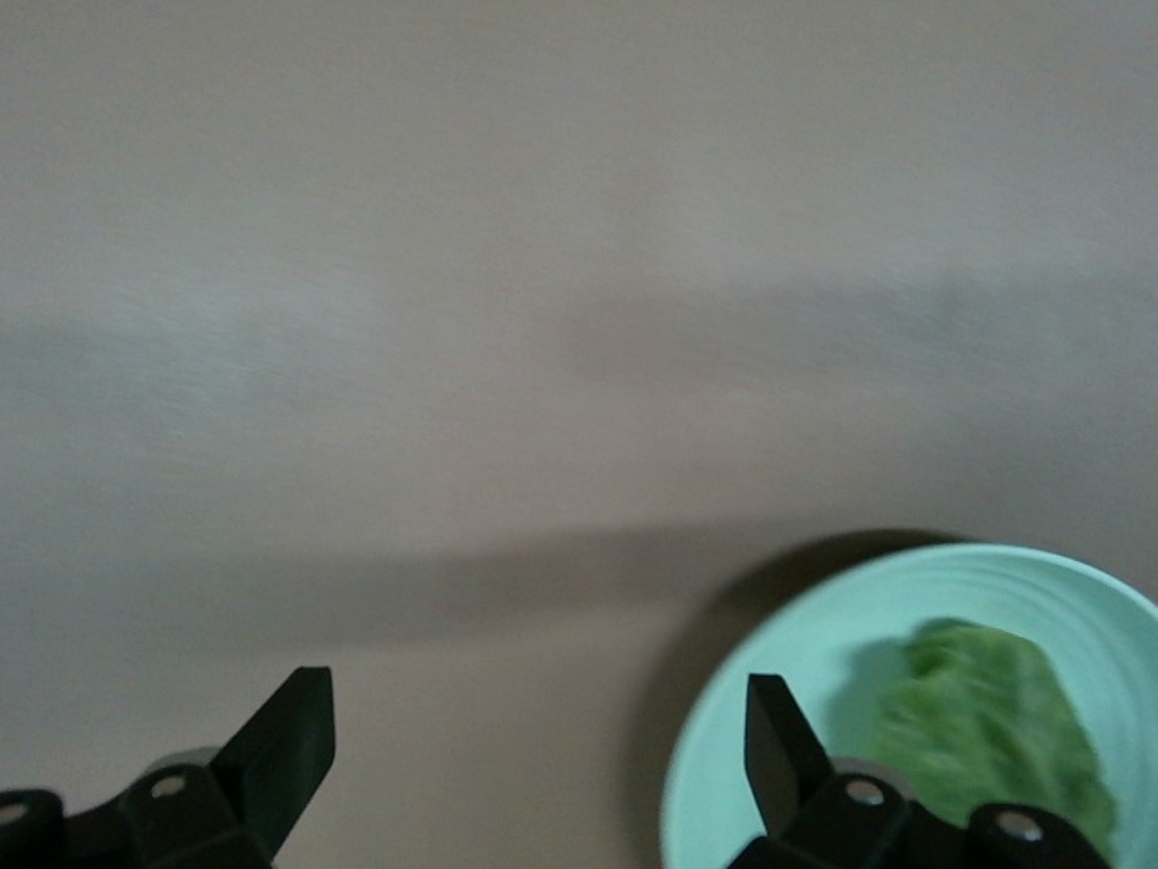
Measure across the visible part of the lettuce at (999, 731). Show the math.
Actual size ~ 7.7 cm
Opposite edges: (882, 703), (1094, 755)
Size in the image = sqrt((1094 - 882)**2 + (755 - 703)**2) = 218 px
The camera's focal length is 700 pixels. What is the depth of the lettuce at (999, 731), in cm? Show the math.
Distance = focal length * actual size / size in the image = 700 * 7.7 / 218 = 24.7 cm
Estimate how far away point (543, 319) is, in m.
0.235
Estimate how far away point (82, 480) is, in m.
0.238
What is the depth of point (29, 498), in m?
0.238
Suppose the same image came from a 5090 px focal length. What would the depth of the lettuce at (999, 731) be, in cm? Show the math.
Distance = focal length * actual size / size in the image = 5090 * 7.7 / 218 = 179.8 cm
